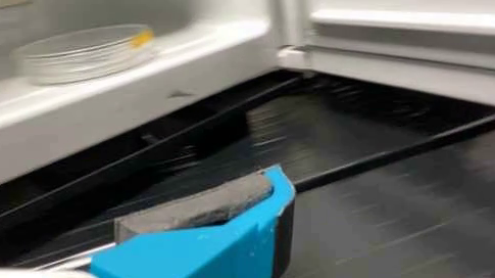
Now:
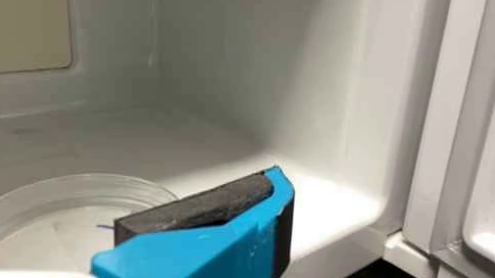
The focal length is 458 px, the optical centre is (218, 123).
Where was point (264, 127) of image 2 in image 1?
[186, 3]
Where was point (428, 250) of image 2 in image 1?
[302, 44]
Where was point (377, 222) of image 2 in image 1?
[266, 38]
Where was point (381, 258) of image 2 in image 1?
[277, 65]
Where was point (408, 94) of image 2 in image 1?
out of view
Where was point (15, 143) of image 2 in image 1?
[1, 58]
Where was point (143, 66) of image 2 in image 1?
out of view
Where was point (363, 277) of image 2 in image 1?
[269, 81]
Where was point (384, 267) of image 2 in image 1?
[284, 74]
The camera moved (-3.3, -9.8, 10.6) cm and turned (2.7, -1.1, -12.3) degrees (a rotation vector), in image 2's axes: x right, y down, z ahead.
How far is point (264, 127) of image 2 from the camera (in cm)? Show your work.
In image 1: (186, 3)
Lens distortion: small
Corrected for the turn = (186, 3) rotated by (-2.7, 1.1, 12.3) degrees = (219, 23)
Parallax in y = 23 − 127 = -104 px
Pixels from centre = 23 − 123 = -100 px
Depth = (focal length × move down − pixels from centre × move ahead) / parallax = (458 × (-9.8) − (-100) × 10.6) / (-104) = (-4488.4 − (-1060)) / (-104) = -3428.4 / (-104) = 33.0 cm
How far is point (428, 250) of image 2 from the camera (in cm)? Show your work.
In image 1: (302, 44)
Lens distortion: small
Corrected for the turn = (302, 44) rotated by (-2.7, 1.1, 12.3) degrees = (323, 86)
Parallax in y = 86 − 250 = -164 px
Pixels from centre = 86 − 123 = -37 px
Depth = (focal length × move down − pixels from centre × move ahead) / parallax = (458 × (-9.8) − (-37) × 10.6) / (-164) = (-4488.4 − (-392.2)) / (-164) = -4096.2 / (-164) = 25.0 cm
